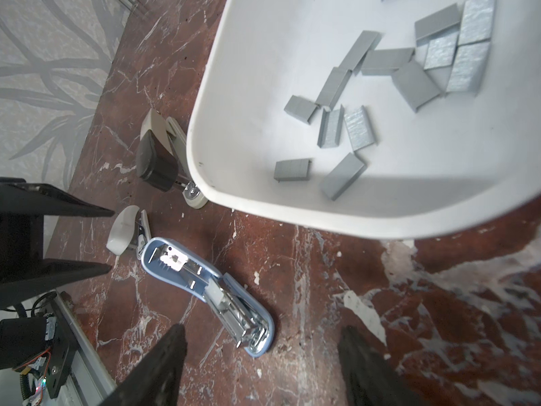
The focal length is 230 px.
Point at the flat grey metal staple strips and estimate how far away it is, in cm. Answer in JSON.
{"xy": [414, 82], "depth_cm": 12.7}
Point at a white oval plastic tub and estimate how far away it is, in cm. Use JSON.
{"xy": [293, 216], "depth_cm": 8.6}
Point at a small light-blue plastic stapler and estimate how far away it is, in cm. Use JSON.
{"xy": [210, 288], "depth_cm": 17.2}
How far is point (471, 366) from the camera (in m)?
0.09
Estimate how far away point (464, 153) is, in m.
0.11
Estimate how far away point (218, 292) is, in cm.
16.7
